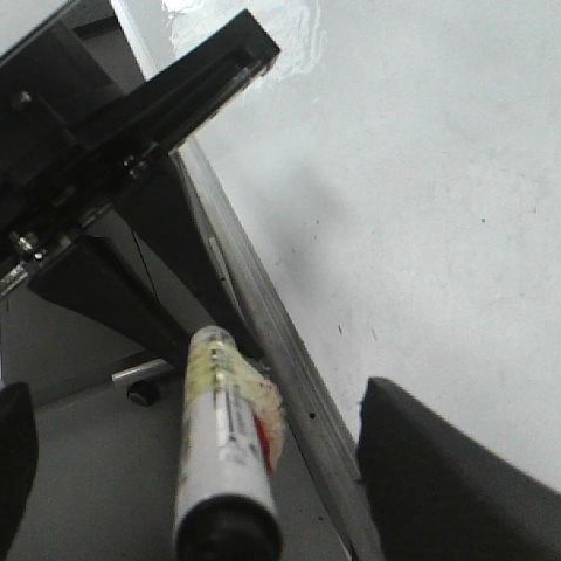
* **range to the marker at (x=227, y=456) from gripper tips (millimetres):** 34
